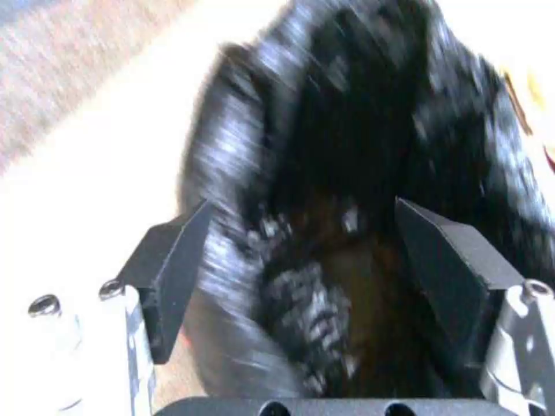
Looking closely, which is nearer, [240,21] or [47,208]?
[47,208]

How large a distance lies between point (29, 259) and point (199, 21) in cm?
36.2

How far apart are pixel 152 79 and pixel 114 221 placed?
175 millimetres

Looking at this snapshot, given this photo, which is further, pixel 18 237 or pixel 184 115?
pixel 184 115

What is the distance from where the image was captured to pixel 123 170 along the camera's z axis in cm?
38.0

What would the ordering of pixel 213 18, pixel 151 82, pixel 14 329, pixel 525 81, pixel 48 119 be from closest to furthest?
1. pixel 14 329
2. pixel 48 119
3. pixel 151 82
4. pixel 213 18
5. pixel 525 81

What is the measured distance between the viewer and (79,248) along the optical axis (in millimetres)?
339

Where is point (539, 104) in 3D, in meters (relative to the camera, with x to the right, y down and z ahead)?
(0.717, -0.219, 0.775)

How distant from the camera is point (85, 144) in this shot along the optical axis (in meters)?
0.372

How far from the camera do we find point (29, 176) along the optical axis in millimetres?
340

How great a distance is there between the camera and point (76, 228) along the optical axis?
34.3 centimetres

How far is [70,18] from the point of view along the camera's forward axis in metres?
0.404

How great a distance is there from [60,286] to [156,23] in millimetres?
325

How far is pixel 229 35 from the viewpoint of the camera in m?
0.502

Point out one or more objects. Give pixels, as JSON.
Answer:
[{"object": "bag wall", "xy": [230, 231]}]

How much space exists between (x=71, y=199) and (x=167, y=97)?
0.168 m

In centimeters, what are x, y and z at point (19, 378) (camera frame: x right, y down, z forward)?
(-26.6, 12.9, 28.9)

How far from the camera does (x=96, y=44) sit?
1.349ft
